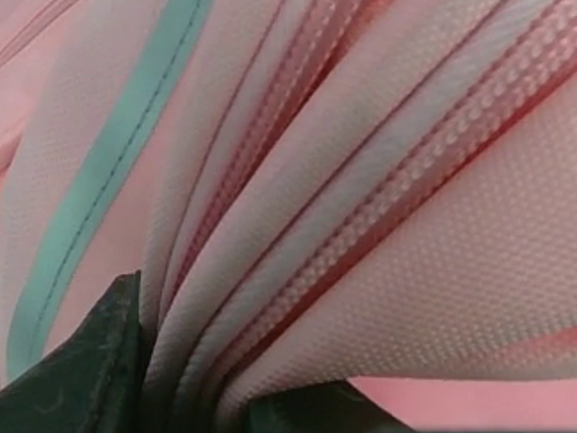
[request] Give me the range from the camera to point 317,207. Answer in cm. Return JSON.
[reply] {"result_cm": 8.2}
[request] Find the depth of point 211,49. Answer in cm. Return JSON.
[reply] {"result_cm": 8.8}
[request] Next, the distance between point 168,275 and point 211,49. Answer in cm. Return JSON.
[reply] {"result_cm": 2.8}
